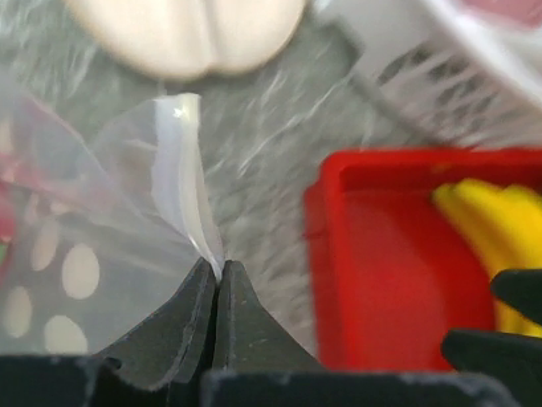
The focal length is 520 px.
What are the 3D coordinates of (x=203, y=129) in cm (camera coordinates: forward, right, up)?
(43.6, -5.7, 6.2)

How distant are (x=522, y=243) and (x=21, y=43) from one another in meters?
0.444

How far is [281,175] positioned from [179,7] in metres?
0.163

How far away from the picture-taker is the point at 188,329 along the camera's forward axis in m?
0.091

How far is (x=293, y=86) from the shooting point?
476 millimetres

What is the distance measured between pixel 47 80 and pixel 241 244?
0.202 meters

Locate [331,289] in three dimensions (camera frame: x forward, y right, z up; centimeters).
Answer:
(40.8, 4.7, -6.7)

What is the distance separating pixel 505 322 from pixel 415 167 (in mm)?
187

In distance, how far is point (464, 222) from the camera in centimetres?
48.5

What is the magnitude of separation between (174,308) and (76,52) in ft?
1.187

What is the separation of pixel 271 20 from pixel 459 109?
6.99 inches

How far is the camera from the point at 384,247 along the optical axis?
18.93 inches

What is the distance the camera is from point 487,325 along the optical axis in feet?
1.681

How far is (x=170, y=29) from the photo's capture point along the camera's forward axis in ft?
1.371

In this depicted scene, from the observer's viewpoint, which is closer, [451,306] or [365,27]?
[365,27]

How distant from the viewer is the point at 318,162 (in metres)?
0.474

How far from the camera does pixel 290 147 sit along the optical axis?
1.527 ft

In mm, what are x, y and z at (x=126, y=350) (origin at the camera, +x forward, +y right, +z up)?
(79, -23, -23)

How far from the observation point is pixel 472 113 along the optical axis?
44.6cm

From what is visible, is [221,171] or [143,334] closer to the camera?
[143,334]

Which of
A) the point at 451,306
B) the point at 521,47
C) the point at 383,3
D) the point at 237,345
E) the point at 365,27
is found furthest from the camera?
the point at 451,306

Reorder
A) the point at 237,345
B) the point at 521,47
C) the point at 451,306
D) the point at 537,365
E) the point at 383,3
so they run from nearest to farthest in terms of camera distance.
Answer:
the point at 237,345 → the point at 537,365 → the point at 521,47 → the point at 383,3 → the point at 451,306

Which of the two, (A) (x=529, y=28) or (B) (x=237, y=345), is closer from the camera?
(B) (x=237, y=345)
